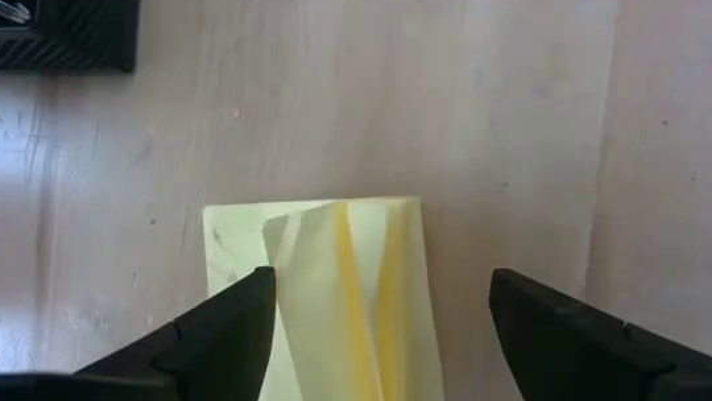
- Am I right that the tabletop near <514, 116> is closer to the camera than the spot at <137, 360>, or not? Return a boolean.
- False
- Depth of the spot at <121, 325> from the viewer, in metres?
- Depth: 0.152 m.
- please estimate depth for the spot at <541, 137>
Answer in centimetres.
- The depth is 13.0 cm.
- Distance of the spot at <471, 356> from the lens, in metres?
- About 0.131 m from the camera.
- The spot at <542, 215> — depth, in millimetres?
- Depth: 129 mm.
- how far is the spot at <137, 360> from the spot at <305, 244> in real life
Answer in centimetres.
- Straight line: 6.8 cm.
